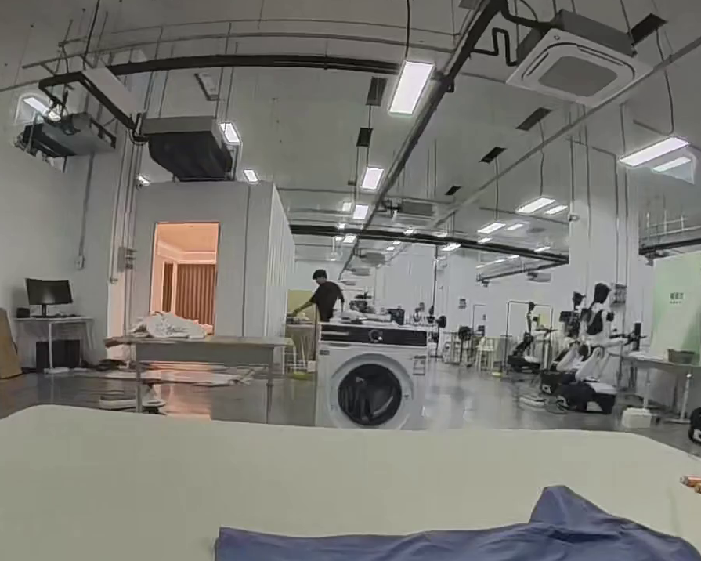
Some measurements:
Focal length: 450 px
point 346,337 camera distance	2.3 metres.
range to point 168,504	0.6 metres.
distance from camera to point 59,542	0.4 metres.
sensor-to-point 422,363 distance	2.4 metres.
